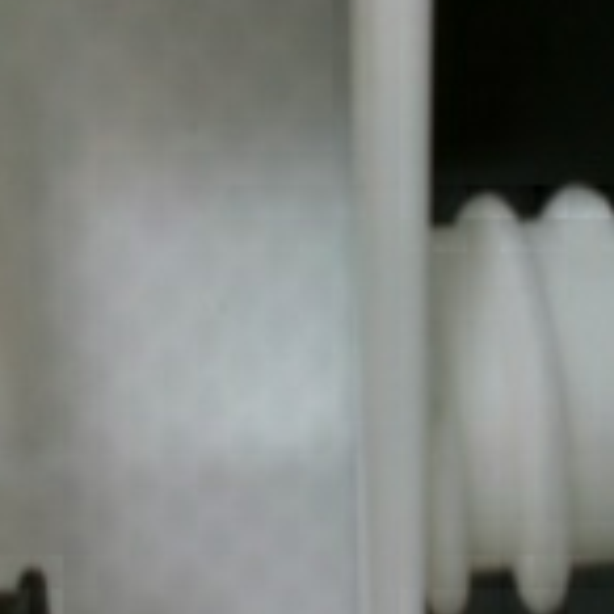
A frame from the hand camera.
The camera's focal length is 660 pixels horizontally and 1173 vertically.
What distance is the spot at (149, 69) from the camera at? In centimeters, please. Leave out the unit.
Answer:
9.1
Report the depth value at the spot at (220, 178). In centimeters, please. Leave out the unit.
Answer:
9.4
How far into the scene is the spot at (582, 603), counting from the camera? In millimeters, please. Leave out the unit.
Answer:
110
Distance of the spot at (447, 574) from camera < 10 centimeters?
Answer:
yes
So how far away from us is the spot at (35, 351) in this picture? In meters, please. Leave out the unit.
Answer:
0.099
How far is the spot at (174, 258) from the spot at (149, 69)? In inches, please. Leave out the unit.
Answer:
0.6
